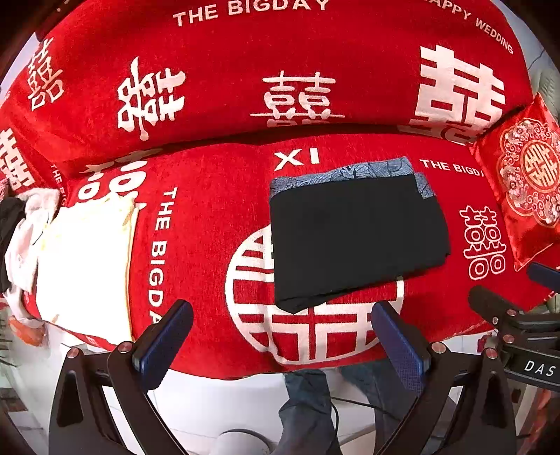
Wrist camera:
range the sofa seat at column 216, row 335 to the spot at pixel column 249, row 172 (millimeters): 332
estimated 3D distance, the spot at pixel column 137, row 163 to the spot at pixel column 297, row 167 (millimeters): 426
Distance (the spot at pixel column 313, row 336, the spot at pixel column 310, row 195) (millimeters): 226
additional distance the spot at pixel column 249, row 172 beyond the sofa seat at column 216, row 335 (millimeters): 117
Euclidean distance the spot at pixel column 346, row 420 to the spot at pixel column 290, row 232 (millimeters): 869
